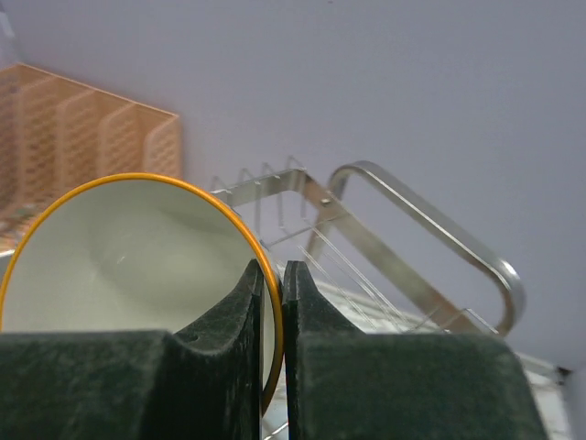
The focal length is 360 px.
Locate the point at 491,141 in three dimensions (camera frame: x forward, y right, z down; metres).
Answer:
(0.489, 0.268, -0.109)

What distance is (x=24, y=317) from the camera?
0.144 meters

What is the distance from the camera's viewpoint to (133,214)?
154mm

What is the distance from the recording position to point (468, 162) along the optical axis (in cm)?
51.7

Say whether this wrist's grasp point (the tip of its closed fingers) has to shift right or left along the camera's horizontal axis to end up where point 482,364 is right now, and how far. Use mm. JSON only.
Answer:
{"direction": "right", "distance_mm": 24}

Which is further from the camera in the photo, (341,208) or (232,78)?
(232,78)

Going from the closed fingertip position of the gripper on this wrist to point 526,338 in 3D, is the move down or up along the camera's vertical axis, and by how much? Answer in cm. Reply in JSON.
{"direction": "down", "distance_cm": 20.7}

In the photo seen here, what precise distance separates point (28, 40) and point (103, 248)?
2.227 ft

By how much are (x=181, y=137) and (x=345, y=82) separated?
1.025 feet

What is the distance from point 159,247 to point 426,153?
45.7cm

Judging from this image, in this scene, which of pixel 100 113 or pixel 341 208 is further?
pixel 100 113

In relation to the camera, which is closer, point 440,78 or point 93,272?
point 93,272

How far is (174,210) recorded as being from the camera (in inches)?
6.02

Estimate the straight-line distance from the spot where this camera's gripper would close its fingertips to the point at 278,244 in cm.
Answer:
57.7

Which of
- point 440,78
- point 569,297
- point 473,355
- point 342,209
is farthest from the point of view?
point 569,297

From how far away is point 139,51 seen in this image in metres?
0.569

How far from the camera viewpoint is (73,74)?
0.635 metres

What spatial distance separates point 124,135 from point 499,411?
68.6cm

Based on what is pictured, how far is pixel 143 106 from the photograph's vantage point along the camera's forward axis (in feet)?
2.015

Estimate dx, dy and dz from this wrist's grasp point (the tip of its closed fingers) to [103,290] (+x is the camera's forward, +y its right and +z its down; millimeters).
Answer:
(16, -82, 13)

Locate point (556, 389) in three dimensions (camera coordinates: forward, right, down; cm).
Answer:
(66.2, 48.6, 31.1)

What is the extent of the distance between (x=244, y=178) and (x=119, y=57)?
0.284m

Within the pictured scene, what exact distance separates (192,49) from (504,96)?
1.439 feet

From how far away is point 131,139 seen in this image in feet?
2.092

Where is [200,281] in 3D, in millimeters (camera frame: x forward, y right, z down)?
(168, -44, 28)

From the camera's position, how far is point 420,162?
539 millimetres

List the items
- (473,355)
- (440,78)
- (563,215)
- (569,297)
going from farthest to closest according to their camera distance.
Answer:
(569,297) → (563,215) → (440,78) → (473,355)
